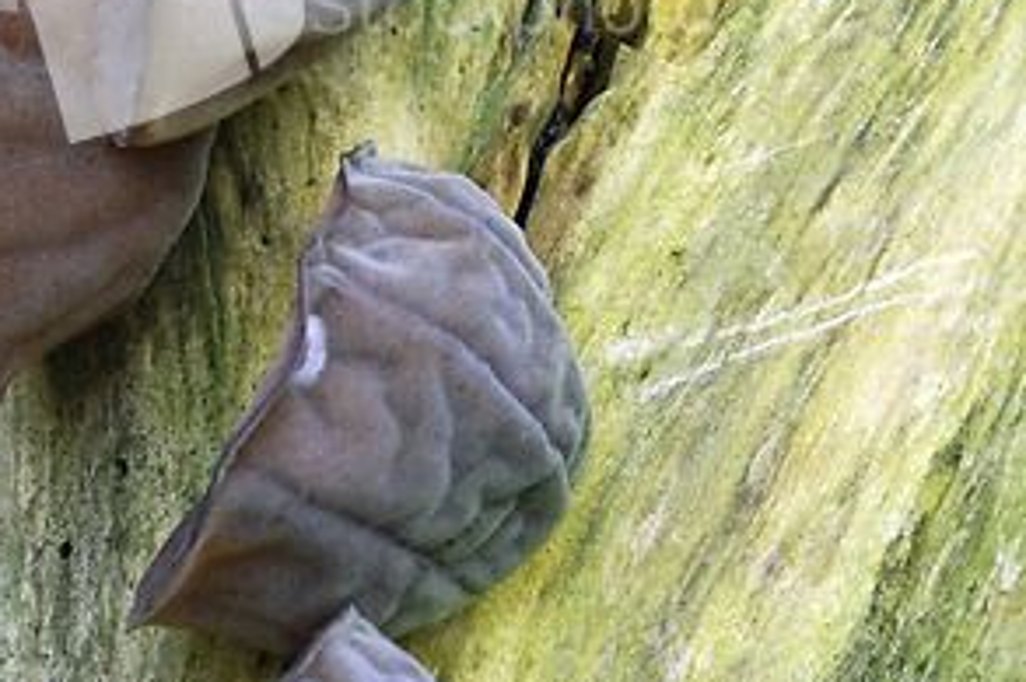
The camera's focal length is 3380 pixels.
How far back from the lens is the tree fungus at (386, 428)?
about 26.3cm
